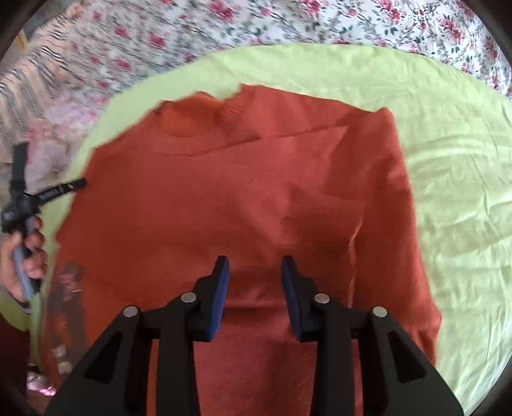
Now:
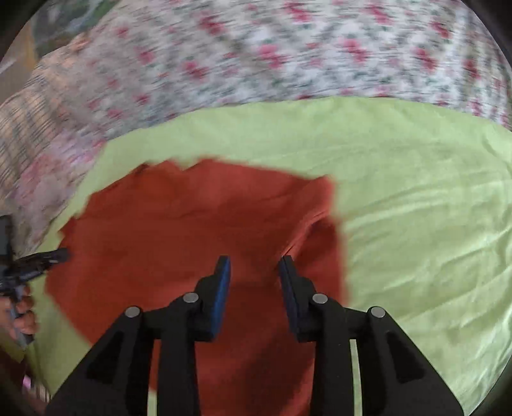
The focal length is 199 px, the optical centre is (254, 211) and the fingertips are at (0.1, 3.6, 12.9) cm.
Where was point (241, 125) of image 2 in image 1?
[280, 60]
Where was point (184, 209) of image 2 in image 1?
[225, 138]
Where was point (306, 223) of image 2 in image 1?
[374, 152]
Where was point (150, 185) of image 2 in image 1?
[175, 119]
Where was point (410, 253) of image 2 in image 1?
[469, 191]
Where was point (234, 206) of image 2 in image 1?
[287, 136]
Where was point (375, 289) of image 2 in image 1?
[448, 221]
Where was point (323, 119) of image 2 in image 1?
[365, 62]
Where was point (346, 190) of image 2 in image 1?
[405, 126]
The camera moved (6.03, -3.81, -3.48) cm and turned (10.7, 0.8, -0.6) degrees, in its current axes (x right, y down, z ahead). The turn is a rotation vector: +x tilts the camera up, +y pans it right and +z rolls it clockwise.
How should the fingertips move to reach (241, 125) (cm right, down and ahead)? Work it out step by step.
Same point in image 1: (280, 60)
Lens distortion: too large to triangulate
Depth by eye ≈ 31.8 cm
Right of the camera ≈ -2.2 cm
Down from the camera ≈ -14.9 cm
Offset = (right, down, depth) - fingertips = (-2.2, -14.9, 31.8) - (0.1, 3.6, 12.9) = (-2.3, -18.5, 18.9) cm
Would closing now pinch that exact spot? no
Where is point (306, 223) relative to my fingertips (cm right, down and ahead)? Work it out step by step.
Same point in image 1: (374, 152)
Lens distortion: too large to triangulate
Depth by eye ≈ 18.0 cm
Right of the camera = (x - centre x) × depth / focal length = (306 - 254) × 18.0 / 199 = 4.7 cm
Down from the camera = (y - centre y) × depth / focal length = (223 - 211) × 18.0 / 199 = 1.1 cm
Offset = (right, down, depth) - fingertips = (4.7, 1.1, 18.0) - (0.1, 3.6, 12.9) = (4.6, -2.5, 5.1) cm
Would closing now pinch that exact spot? no
